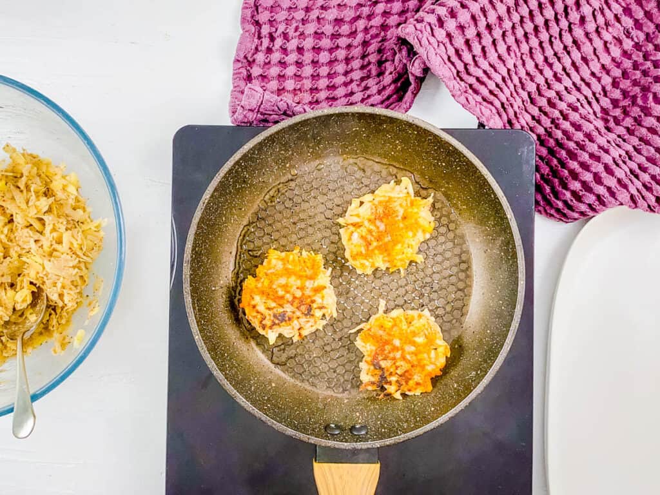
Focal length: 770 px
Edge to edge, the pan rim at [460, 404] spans 10.6 inches.
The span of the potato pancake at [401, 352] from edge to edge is 3.1 inches.
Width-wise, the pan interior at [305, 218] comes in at 11.2 inches.
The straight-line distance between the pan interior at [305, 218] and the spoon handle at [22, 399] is 10.6 inches.
